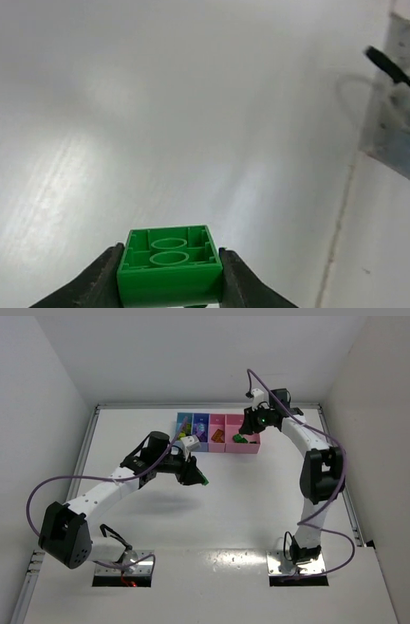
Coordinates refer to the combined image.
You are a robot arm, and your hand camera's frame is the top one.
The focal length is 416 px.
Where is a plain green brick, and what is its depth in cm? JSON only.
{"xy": [169, 268], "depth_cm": 12.2}
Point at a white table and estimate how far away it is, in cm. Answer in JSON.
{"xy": [10, 111], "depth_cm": 31.9}
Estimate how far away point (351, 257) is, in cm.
40.6
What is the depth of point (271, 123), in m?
0.41
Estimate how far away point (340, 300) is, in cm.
39.1
